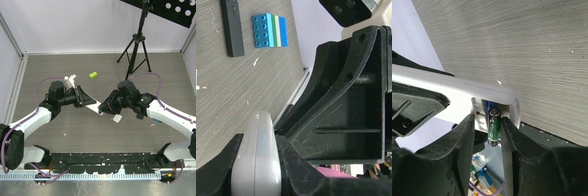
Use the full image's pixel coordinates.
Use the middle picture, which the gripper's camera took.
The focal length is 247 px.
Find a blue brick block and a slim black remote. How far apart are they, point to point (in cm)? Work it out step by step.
Blue brick block: at (269, 30), depth ≈ 48.1 cm
Slim black remote: at (229, 12), depth ≈ 39.4 cm
Offset across the image ≈ 6.6 cm
Depth offset = 48.1 - 39.4 = 8.7 cm
Total distance = sqrt(offset across the image^2 + depth offset^2) = sqrt(6.6^2 + 8.7^2) = 10.9 cm
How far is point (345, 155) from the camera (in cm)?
18.3
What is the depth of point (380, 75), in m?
0.176
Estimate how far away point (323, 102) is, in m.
0.176
